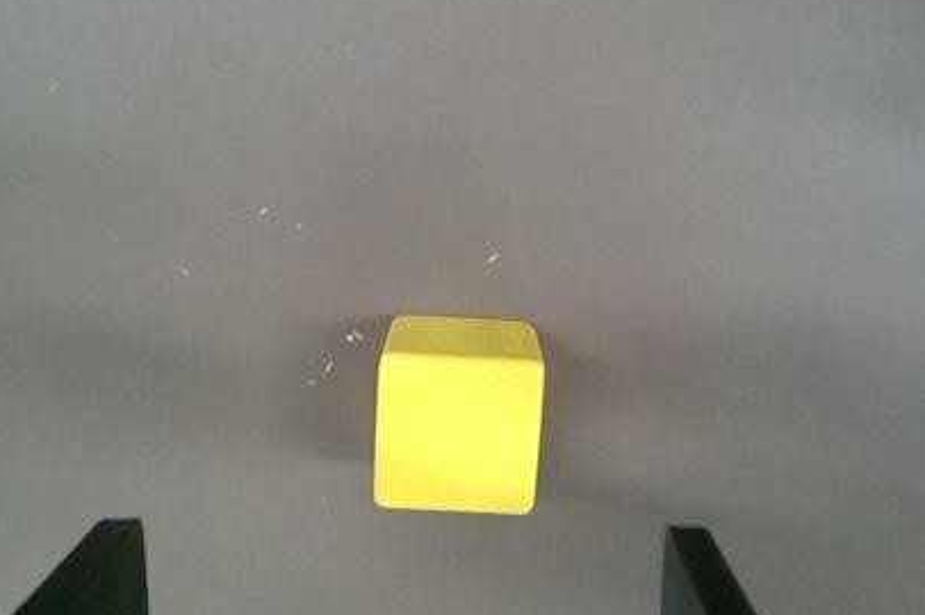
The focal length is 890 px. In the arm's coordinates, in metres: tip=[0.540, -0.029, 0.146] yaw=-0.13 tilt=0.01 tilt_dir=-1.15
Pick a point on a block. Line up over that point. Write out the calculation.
Block: at (461, 411)
Spot straight below the gripper: (429, 390)
Gap right in the picture ≈ 0.009 m
Gap up in the picture ≈ -0.007 m
Picture right, in the arm's axes = (cos(yaw), sin(yaw)) = (cos(-0.13), sin(-0.13)) = (0.992, -0.130)
Picture up, in the arm's axes = (-sin(yaw), cos(yaw)) = (0.130, 0.992)
Move = gap right × picture right + gap up × picture up = 0.009 × (0.992, -0.130) + (-0.007) × (0.130, 0.992) = (0.008, -0.008) m
Target = tip + move = (0.540, -0.029) + (0.008, -0.008) = (0.548, -0.037) m
Length of the move = √(0.008² + (-0.008)²) = 0.011 m
Lined up before moving (within 0.02 m)? 0.011 < 0.02, so yes
